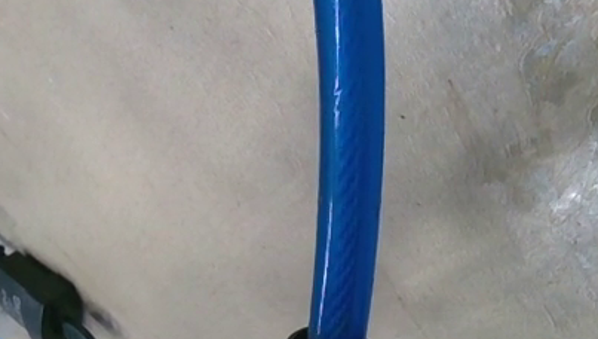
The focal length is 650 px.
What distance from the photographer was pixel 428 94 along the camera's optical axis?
0.530ft

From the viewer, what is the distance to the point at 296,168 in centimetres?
20.7

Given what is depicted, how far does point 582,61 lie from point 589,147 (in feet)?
0.067

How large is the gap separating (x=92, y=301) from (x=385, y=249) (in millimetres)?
244

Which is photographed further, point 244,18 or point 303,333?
point 244,18

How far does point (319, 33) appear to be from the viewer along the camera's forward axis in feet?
0.379

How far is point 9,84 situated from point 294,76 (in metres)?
0.160

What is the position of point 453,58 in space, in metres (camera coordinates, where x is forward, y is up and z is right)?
(0.152, 0.025, 0.036)

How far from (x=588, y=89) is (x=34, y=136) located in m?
0.247

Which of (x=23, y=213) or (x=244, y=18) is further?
(x=23, y=213)

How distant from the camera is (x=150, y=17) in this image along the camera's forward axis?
208 mm

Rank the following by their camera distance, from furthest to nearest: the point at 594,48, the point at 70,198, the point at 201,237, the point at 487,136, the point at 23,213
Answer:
the point at 23,213 → the point at 70,198 → the point at 201,237 → the point at 487,136 → the point at 594,48

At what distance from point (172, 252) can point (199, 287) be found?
0.81 inches

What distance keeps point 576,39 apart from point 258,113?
9.9cm

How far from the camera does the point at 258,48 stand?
0.616ft

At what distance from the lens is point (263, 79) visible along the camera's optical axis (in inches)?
7.61

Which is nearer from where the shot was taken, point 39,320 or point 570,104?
point 570,104

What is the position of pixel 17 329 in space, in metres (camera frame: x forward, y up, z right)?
(0.506, -0.126, -0.221)

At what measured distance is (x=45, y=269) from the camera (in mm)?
394

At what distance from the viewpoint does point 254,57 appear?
191mm

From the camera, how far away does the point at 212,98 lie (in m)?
0.213

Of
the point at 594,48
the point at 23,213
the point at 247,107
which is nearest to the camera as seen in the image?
the point at 594,48

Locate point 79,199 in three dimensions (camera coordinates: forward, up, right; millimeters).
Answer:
(315, -15, -105)
